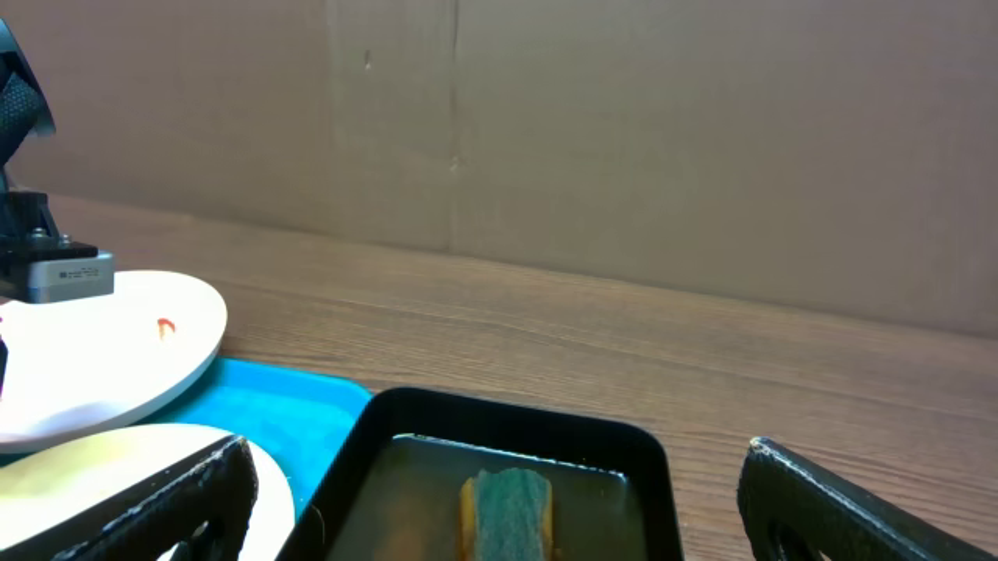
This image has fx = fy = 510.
What movement along the gripper's own three axes takes its tips to the sponge at column 507, row 515 in centimetres? Positive means right and down and forward.
[0.6, 15.1, 11.7]

Looking at this photo, what's the depth of the back white plate at column 108, row 351 in centimetres?
39.8

Left or right: where is the back white plate at column 108, row 351 relative to the jaws?
left

